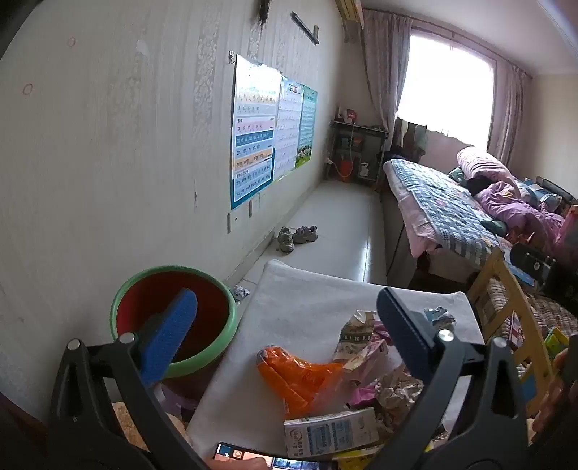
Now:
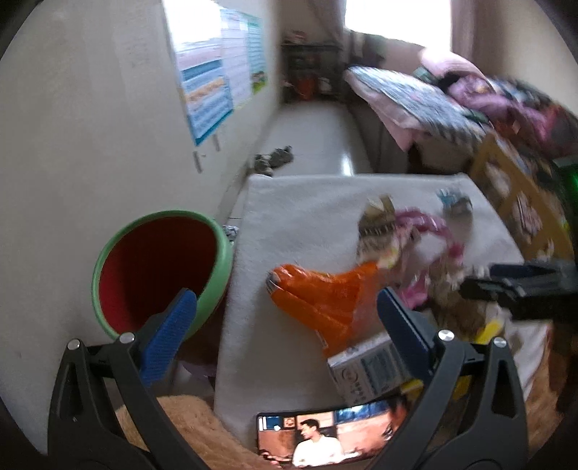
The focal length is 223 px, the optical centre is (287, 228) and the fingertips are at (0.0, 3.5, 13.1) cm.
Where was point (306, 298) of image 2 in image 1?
[283, 375]
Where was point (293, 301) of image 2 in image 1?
[272, 374]
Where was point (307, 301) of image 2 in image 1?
[283, 377]
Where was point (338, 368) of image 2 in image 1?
[289, 428]
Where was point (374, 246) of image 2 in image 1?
[349, 349]
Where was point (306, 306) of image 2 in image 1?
[281, 381]
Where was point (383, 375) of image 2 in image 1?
[321, 443]
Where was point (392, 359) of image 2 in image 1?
[331, 433]
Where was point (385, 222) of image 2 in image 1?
[364, 333]
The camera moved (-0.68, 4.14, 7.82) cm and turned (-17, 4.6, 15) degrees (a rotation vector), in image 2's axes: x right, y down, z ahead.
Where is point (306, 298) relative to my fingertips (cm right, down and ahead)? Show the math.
In image 1: (283, 375)
Lens distortion: too large to triangulate
Depth by eye ≈ 21.1 cm
Right of the camera ≈ 1.9 cm
Down from the camera ≈ 6.9 cm
From the fingertips = (right, down, depth) − fingertips = (1.9, 6.9, 21.1) − (0.0, 3.5, 13.1) = (1.9, 3.4, 8.0) cm
If I closed now, would that point be between the fingertips? no
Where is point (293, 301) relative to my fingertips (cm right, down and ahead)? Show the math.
In image 1: (272, 374)
Lens distortion: too large to triangulate
Depth by eye ≈ 20.9 cm
Right of the camera ≈ 0.5 cm
Down from the camera ≈ 7.1 cm
From the fingertips = (right, down, depth) − fingertips = (0.5, 7.1, 20.9) − (0.0, 3.5, 13.1) = (0.5, 3.6, 7.8) cm
If I closed now, would that point be between the fingertips? no
